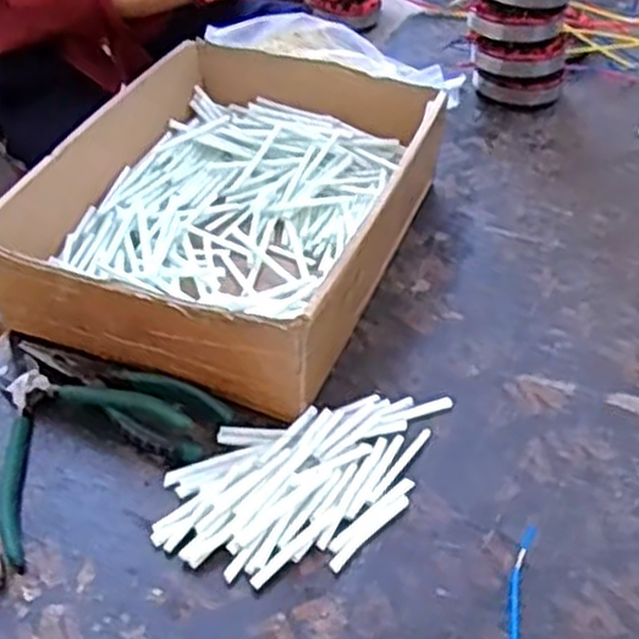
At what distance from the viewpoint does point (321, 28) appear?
806 mm

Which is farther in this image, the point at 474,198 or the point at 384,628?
the point at 474,198

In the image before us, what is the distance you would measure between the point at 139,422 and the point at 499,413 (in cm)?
22.9

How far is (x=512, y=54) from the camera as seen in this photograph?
0.804 meters

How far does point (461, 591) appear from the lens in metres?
0.467

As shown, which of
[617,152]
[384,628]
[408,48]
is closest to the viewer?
[384,628]

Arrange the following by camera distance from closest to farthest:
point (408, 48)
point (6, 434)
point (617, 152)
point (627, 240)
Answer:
1. point (6, 434)
2. point (627, 240)
3. point (617, 152)
4. point (408, 48)

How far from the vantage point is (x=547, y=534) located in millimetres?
496

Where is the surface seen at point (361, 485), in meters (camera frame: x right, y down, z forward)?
(0.024, 0.097, 0.509)

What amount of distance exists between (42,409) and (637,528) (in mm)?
363

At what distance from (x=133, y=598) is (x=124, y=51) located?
0.691m

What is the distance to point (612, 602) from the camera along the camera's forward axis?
0.466 meters

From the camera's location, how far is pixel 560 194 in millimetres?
742

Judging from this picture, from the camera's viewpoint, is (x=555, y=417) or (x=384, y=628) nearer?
(x=384, y=628)

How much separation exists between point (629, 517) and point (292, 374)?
20.8cm

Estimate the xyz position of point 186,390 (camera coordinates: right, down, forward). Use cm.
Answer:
(-8.8, 4.6, 55.8)

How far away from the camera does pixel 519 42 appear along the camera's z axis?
79.6 cm

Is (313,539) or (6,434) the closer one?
(313,539)

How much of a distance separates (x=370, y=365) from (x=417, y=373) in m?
0.031

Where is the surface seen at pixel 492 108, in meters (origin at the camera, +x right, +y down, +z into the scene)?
(0.168, -0.207, 0.839)

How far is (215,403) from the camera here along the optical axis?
55.5cm

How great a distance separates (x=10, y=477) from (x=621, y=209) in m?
0.521

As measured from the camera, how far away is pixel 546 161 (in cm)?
77.7
